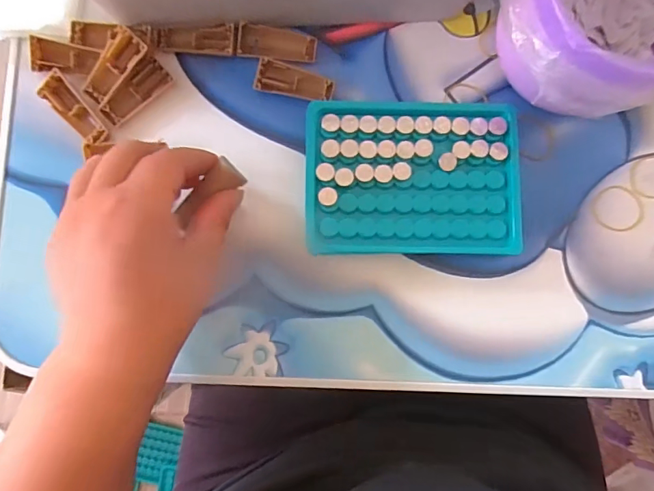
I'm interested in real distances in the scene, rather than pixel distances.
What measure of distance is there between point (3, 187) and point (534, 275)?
34.2cm

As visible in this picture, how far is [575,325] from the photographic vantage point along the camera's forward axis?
0.293 metres

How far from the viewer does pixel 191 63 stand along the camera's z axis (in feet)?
1.004

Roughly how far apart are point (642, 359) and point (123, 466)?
314 mm

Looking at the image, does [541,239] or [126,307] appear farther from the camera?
[541,239]

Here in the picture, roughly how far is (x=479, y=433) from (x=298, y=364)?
162mm

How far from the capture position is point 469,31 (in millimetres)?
312

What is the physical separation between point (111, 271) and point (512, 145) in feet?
0.779

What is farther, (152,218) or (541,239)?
(541,239)

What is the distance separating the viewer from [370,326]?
0.956 feet

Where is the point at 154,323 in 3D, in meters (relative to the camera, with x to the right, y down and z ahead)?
(-0.083, 0.037, 0.224)

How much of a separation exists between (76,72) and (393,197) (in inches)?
8.61

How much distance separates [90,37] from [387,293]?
255 mm

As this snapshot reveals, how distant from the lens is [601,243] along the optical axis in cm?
29.9

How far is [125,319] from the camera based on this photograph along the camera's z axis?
21.4 cm

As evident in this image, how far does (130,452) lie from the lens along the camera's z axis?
235 millimetres

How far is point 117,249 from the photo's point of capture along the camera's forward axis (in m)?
0.210

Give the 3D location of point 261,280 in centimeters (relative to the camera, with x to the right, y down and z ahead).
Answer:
(-4.1, 2.2, 29.1)

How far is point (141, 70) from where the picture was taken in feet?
0.950

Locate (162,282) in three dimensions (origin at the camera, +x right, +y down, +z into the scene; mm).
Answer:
(-79, 18, 225)

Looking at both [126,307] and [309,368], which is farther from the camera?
[309,368]
